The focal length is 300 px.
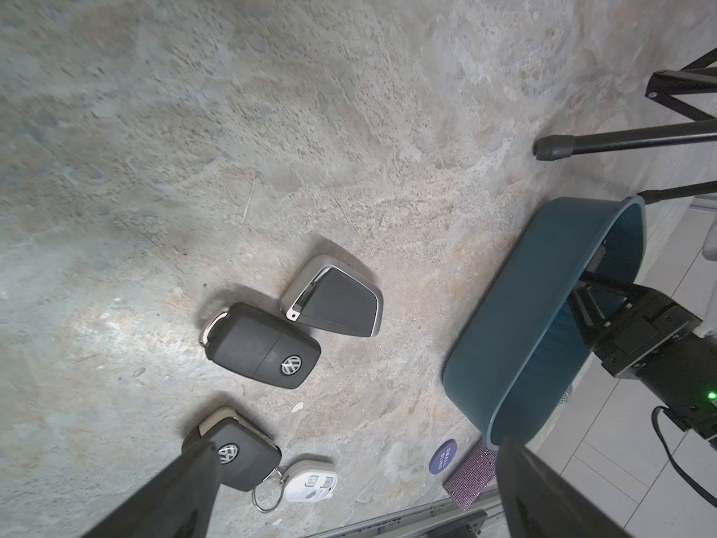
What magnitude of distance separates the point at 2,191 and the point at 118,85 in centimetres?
5.1

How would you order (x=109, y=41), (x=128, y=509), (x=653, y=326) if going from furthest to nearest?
(x=653, y=326), (x=109, y=41), (x=128, y=509)

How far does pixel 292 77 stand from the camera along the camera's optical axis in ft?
0.457

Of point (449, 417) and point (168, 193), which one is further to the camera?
point (449, 417)

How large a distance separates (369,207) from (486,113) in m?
0.110

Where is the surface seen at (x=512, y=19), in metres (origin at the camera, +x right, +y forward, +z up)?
(0.098, 0.199, 0.148)

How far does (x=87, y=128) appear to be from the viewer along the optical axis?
0.109m

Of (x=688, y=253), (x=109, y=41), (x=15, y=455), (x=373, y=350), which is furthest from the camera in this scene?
(x=688, y=253)

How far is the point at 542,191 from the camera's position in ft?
0.947

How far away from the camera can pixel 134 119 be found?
0.115 meters

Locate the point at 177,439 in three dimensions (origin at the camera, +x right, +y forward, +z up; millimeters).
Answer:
(-102, 165, -90)

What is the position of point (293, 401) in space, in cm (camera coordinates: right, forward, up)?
(-4.5, 20.4, -8.6)

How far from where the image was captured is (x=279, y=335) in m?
0.161

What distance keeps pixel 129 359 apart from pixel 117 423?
34mm

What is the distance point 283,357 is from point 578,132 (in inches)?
12.71

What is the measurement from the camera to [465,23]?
180 millimetres

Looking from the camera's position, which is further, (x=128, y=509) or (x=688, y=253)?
(x=688, y=253)

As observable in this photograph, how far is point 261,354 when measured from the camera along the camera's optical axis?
0.159 m

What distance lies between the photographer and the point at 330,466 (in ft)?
0.798

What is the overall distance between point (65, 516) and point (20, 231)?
138 mm

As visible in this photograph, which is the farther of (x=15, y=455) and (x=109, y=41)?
(x=15, y=455)

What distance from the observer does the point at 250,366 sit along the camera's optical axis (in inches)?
6.22

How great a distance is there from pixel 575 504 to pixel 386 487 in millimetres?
312
